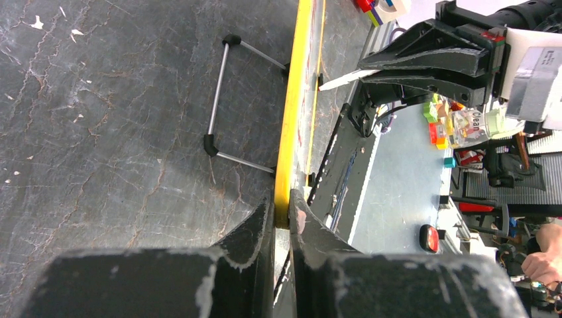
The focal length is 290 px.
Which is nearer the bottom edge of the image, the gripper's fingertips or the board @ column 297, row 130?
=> The gripper's fingertips
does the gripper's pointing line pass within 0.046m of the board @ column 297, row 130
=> Yes
